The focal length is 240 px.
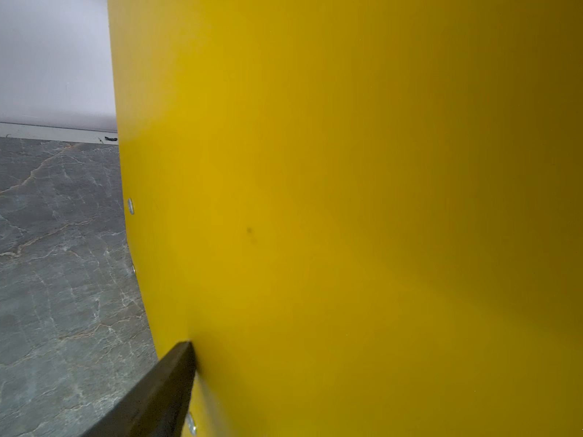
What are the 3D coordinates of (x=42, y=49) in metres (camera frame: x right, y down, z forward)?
(-0.251, -0.159, 0.238)

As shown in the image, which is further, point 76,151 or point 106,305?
point 76,151

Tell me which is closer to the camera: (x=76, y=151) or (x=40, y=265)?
(x=40, y=265)

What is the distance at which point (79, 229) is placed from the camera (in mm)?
258

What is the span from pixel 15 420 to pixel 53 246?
135 millimetres

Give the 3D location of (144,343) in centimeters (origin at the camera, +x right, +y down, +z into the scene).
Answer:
(-14.9, 11.8, 24.5)

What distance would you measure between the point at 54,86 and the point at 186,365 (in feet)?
1.155

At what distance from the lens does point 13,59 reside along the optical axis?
236mm

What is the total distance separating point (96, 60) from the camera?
0.266 m

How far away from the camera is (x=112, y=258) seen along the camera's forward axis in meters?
0.262

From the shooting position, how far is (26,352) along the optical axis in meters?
0.205

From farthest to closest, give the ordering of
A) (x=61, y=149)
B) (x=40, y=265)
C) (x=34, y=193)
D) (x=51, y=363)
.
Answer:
(x=61, y=149)
(x=34, y=193)
(x=40, y=265)
(x=51, y=363)

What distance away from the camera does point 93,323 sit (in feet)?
0.764

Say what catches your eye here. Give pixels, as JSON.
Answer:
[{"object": "yellow side panel", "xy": [348, 227]}]

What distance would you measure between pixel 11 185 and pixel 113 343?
0.614 ft

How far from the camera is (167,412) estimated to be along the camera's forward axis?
7.5 cm

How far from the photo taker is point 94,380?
0.218 meters

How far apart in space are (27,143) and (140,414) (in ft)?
1.163
